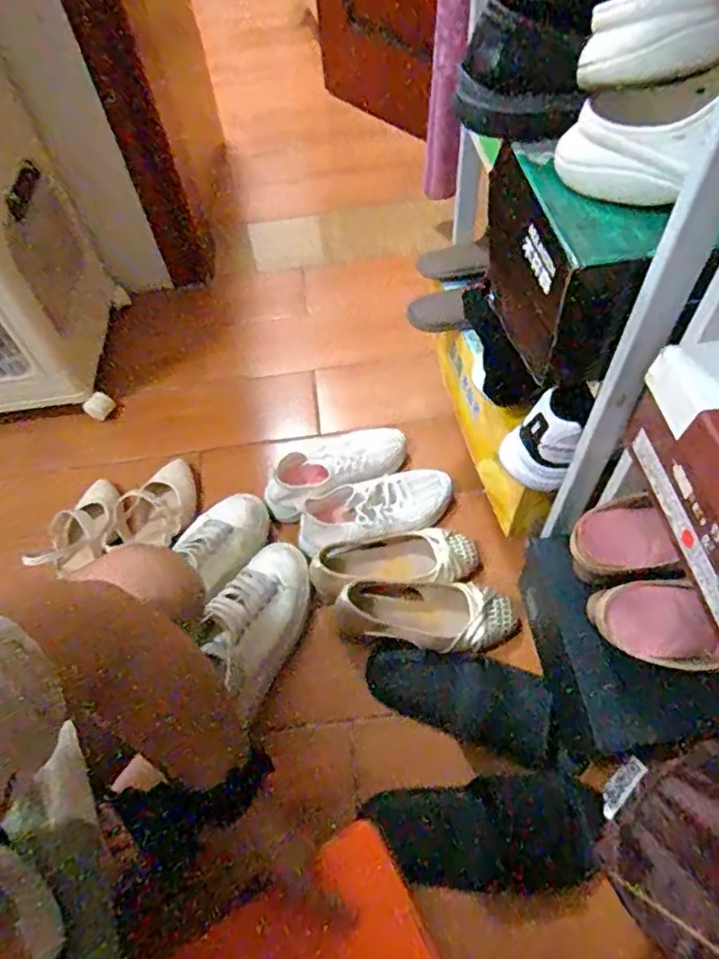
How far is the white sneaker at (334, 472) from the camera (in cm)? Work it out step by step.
Opposite edges: (264, 501), (402, 433)
True size parallel to the image plane ~ 23.4 cm
Apparent size = sqrt((402 - 264)**2 + (501 - 433)**2) = 154 px
Focal length ~ 580 px
Depth = focal length * true size / apparent size = 580 * 23.4 / 154 = 88.1 cm
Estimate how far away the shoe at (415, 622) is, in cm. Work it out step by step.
Opposite edges: (334, 617), (519, 618)
True size parallel to the image plane ~ 23.9 cm
Apparent size = sqrt((519 - 334)**2 + (618 - 617)**2) = 185 px
Depth = focal length * true size / apparent size = 580 * 23.9 / 185 = 74.9 cm
